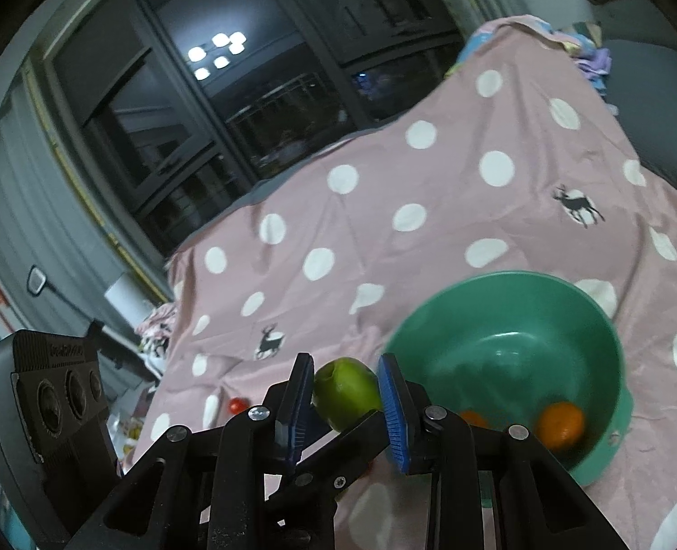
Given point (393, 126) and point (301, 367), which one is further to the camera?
point (393, 126)

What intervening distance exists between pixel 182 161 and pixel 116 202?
455mm

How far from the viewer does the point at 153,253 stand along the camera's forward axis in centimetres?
123.6

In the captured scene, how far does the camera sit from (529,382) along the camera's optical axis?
0.201m

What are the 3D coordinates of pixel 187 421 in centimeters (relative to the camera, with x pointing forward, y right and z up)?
(40.5, -28.0, -26.4)

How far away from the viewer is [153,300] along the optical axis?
113.9 centimetres

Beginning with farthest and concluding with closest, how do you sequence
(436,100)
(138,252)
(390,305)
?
(138,252)
(436,100)
(390,305)

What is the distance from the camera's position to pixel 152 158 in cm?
106.9

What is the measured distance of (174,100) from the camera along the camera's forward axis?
3.033 ft

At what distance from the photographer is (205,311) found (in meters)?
0.707

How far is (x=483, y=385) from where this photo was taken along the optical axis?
229 millimetres

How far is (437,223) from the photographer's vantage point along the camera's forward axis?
0.467 meters

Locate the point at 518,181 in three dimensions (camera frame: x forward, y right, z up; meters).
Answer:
(0.396, 0.312, 0.169)

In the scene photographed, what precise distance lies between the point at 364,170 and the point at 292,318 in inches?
13.34

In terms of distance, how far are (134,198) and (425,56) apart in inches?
65.13

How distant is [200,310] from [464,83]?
86.5cm

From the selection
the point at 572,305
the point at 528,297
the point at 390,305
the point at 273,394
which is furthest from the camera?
the point at 390,305

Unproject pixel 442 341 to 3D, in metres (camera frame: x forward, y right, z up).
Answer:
(0.267, 0.107, -0.068)

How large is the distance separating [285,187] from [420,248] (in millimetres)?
349

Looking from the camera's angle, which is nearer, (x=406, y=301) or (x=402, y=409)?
(x=402, y=409)

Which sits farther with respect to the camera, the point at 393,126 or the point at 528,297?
the point at 393,126

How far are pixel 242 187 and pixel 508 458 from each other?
1345 millimetres

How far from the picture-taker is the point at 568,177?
0.337 metres
